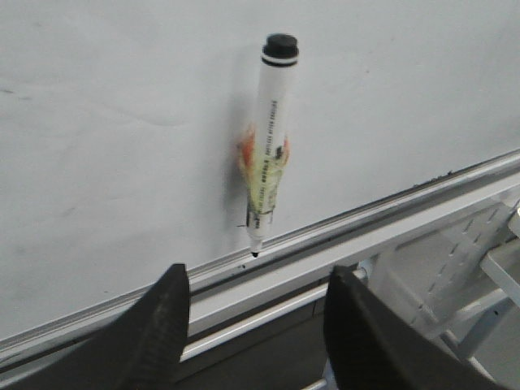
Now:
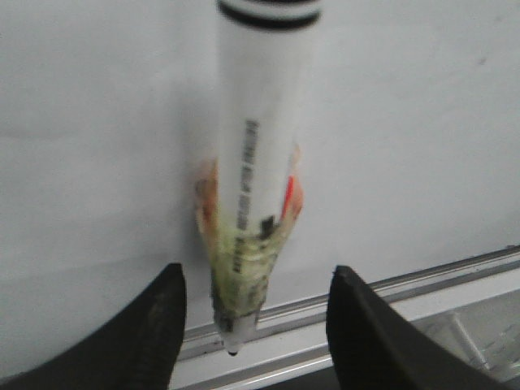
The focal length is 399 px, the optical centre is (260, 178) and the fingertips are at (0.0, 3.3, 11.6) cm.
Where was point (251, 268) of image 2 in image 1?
[271, 178]
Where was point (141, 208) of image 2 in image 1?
[209, 162]
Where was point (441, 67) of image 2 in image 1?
[348, 75]
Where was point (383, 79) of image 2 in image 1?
[322, 82]
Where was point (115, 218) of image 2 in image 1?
[195, 168]
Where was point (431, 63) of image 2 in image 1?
[343, 74]
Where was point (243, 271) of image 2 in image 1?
[267, 181]
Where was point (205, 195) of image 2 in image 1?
[243, 148]
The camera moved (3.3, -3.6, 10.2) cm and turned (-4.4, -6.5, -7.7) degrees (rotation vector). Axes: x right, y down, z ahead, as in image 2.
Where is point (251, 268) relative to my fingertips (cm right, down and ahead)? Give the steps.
Same point in image 1: (271, 178)
Lens distortion: small
Without the rotation = (271, 178) rotated by (4.4, 6.5, 7.7) degrees = (319, 152)
Disparity in y = 152 - 268 = -116 px
Pixels from centre = 152 - 178 = -26 px
Depth = (focal length · move down - pixels from centre · move ahead) / disparity = (399 · (-3.6) - (-26) · 10.2) / (-116) = (-1436.4 - (-265.2)) / (-116) = -1171.2 / (-116) = 10.1 cm
Right of the camera = (x - centre x) · depth / focal length = (251 - 260) · 10.1 / 399 = -0.2 cm
Down from the camera = (y - centre y) · depth / focal length = (268 - 178) · 10.1 / 399 = 2.3 cm
From the fingertips = (right, down, depth) - fingertips = (-0.2, 2.3, 10.1) - (0.0, 3.3, 11.6) = (-0.2, -1.0, -1.5) cm
Between the fingers? maybe
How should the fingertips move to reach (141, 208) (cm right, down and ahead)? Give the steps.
Same point in image 1: (209, 162)
Lens distortion: small
Without the rotation = (209, 162) rotated by (4.4, 6.5, 7.7) degrees = (259, 128)
Disparity in x = 259 - 141 = 118 px
Pixels from centre = 259 - 260 = -1 px
Depth = (focal length · move right - pixels from centre · move ahead) / disparity = (399 · 3.3 - (-1) · 10.2) / 118 = (1316.7 - (-10.2)) / 118 = 1326.9 / 118 = 11.2 cm
Right of the camera = (x - centre x) · depth / focal length = (141 - 260) · 11.2 / 399 = -3.3 cm
Down from the camera = (y - centre y) · depth / focal length = (208 - 178) · 11.2 / 399 = 0.8 cm
From the fingertips = (right, down, depth) - fingertips = (-3.3, 0.8, 11.2) - (0.0, 3.3, 11.6) = (-3.3, -2.5, -0.4) cm
Between the fingers? no
